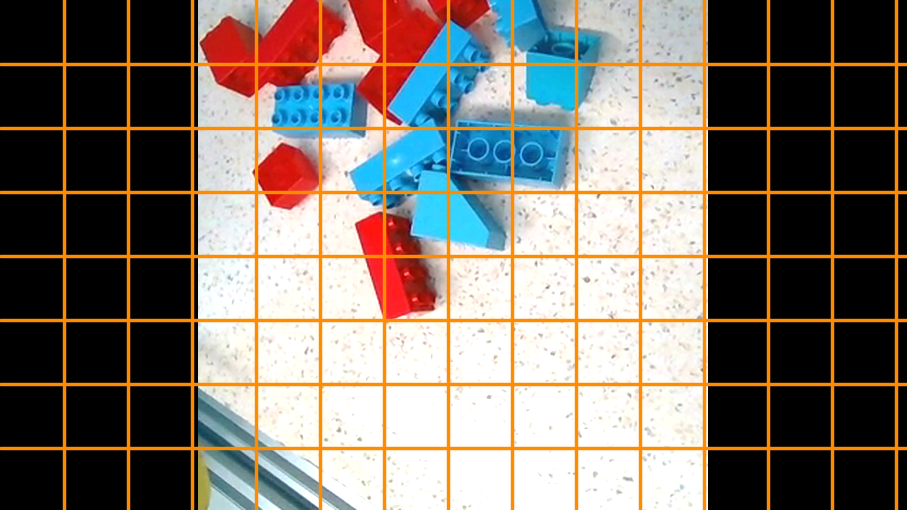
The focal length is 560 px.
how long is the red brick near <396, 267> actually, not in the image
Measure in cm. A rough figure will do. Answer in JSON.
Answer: {"result_cm": 6}
